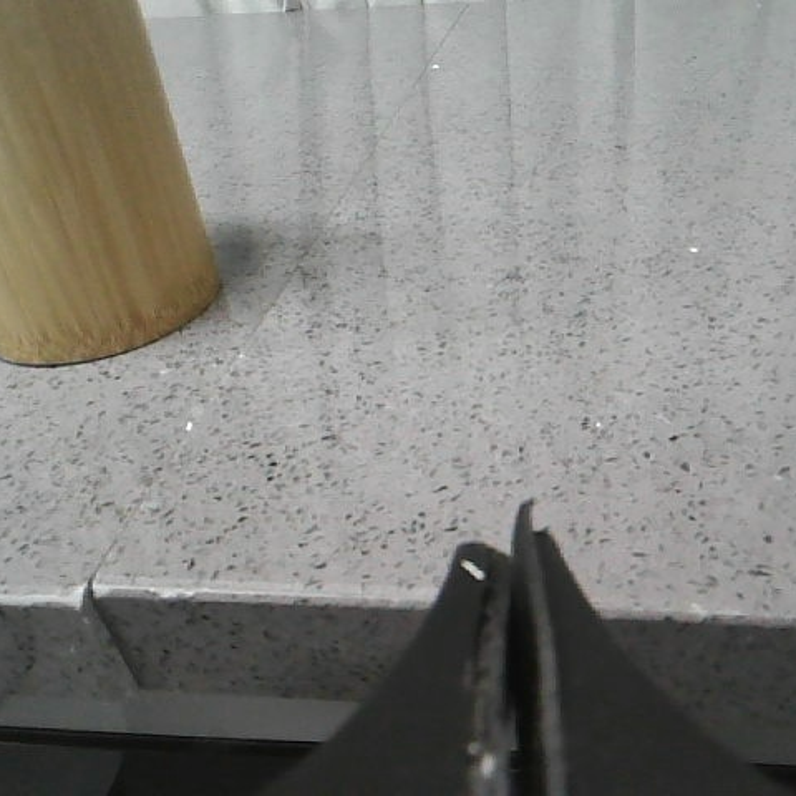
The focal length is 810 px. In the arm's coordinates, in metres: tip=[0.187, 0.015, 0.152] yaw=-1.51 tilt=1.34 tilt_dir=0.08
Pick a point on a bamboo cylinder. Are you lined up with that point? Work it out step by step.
Bamboo cylinder: pixel (68, 176)
Where the gripper would land if it went straight down: (539, 786)
Offset right in the picture ≈ -0.120 m
Offset up in the picture ≈ 0.147 m
Picture right, in the arm's axes = (cos(yaw), sin(yaw)) = (cos(-1.51), sin(-1.51)) = (0.061, -0.998)
Picture up, in the arm's axes = (-sin(yaw), cos(yaw)) = (0.998, 0.061)
Move = offset right × picture right + offset up × picture up = -0.120 × (0.061, -0.998) + 0.147 × (0.998, 0.061) = (0.139, 0.129) m
Goal = tip + move = (0.187, 0.015) + (0.139, 0.129) = (0.326, 0.144) m
Distance to move = √(0.139² + 0.129²) = 0.190 m
Lined up (within 0.02 m)? 0.190 ≥ 0.02, so no
